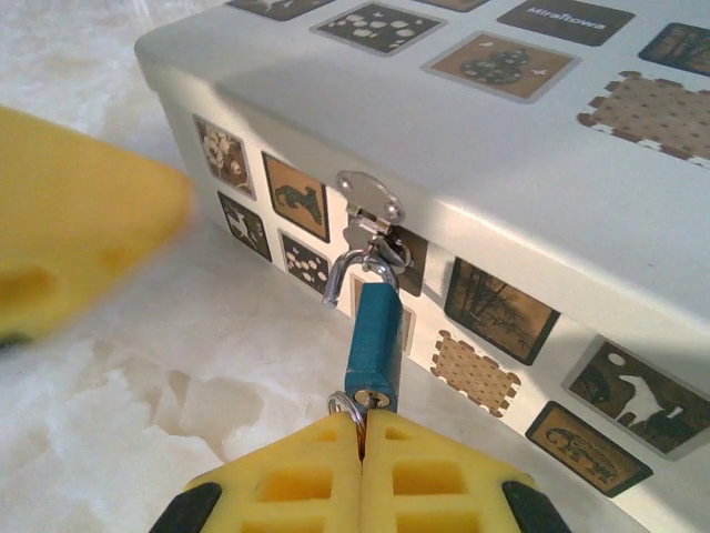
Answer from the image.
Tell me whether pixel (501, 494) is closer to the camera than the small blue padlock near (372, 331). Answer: Yes.
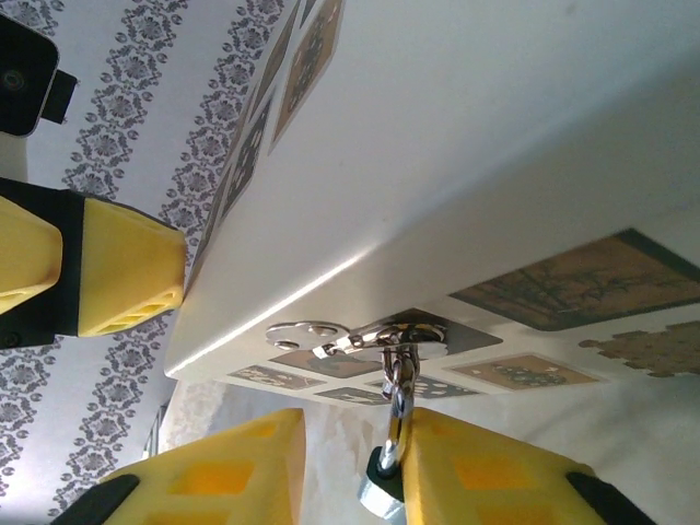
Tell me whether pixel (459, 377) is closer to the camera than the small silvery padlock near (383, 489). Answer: No.
